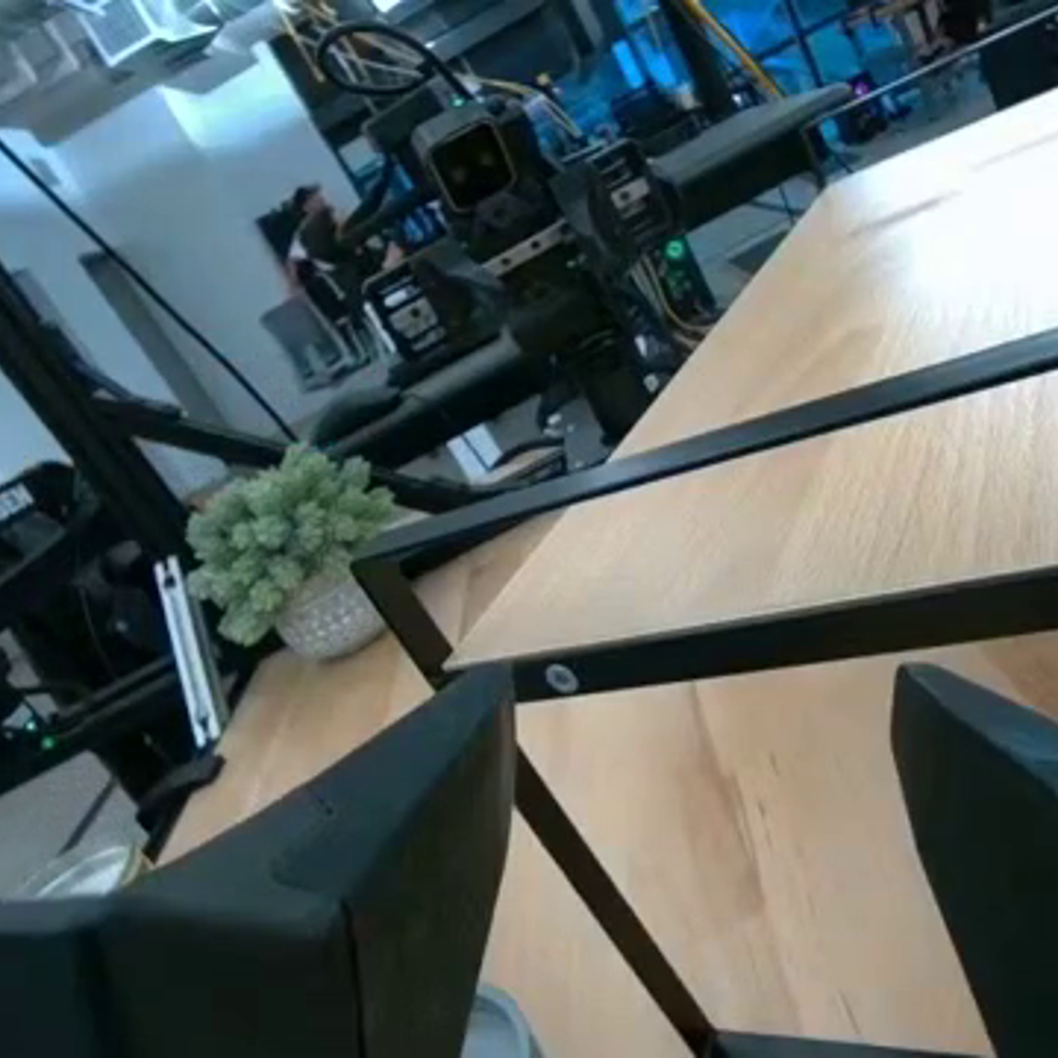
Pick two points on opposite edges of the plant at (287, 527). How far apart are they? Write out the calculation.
Physical size ~ 14.3 cm
Edges: (200, 597), (366, 466)
Size in the image = sqrt((366 - 200)**2 + (597 - 466)**2) = 211 px
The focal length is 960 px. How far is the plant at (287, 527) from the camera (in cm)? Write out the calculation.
Distance from the camera = focal length * physical size / size in the image = 960 * 14.3 / 211 = 65.1 cm
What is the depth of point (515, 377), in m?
1.092
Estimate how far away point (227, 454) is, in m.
0.711
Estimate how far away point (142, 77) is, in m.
4.082
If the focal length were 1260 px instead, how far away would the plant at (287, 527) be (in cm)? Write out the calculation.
Distance from the camera = focal length * physical size / size in the image = 1260 * 14.3 / 211 = 85.4 cm
